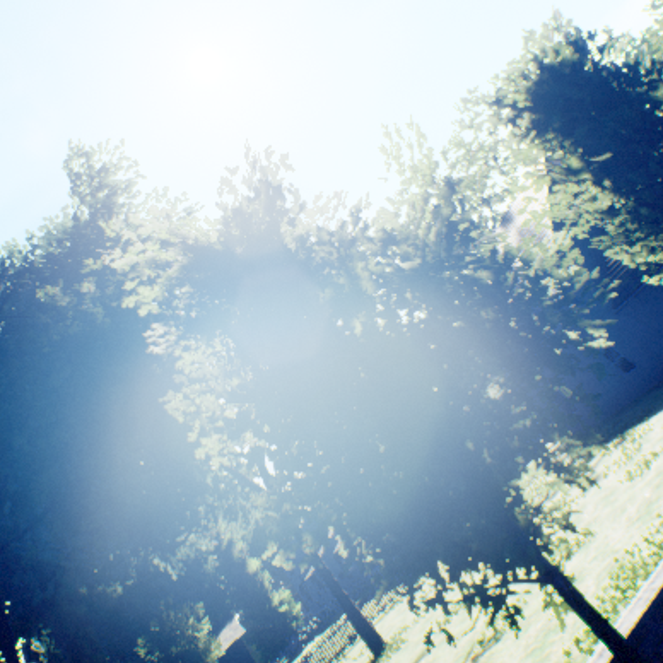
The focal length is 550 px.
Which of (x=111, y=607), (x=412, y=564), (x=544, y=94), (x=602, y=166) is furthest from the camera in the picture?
(x=111, y=607)

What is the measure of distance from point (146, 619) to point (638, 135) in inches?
2553

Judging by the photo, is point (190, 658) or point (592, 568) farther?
point (190, 658)

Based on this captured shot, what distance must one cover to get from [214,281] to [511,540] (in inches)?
157

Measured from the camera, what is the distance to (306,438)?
5.41m

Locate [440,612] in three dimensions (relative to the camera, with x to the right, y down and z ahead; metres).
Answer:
(3.68, 9.89, 21.79)

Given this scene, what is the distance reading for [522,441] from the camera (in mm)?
5628

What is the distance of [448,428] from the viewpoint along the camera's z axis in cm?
544

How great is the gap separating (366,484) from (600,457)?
20421 mm

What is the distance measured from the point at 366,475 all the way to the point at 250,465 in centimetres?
110

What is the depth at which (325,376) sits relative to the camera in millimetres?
5838

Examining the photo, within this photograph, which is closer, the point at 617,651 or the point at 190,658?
the point at 617,651

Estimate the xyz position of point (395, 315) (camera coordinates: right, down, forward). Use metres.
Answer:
(0.56, -0.18, 5.23)

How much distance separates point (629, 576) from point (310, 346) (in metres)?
8.68

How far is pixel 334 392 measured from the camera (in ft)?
21.2

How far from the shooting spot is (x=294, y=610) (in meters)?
62.6

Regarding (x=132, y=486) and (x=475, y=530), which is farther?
(x=132, y=486)

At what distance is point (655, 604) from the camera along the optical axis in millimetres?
7645

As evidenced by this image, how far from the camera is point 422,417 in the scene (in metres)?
5.33

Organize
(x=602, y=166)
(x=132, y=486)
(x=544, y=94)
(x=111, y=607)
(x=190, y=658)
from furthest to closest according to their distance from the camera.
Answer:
(x=111, y=607), (x=190, y=658), (x=132, y=486), (x=544, y=94), (x=602, y=166)

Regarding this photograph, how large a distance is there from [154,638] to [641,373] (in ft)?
94.0

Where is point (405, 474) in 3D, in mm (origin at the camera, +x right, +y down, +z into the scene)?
(724, 1438, 6084)

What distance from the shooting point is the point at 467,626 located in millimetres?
17260
